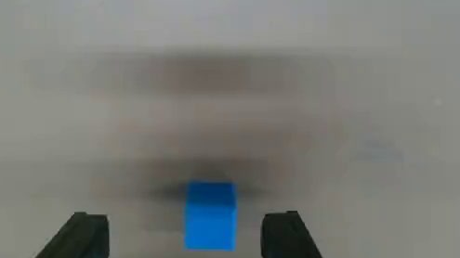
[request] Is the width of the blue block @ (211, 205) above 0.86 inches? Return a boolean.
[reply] True
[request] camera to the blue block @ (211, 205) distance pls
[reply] Roughly 0.244 meters from the viewpoint.
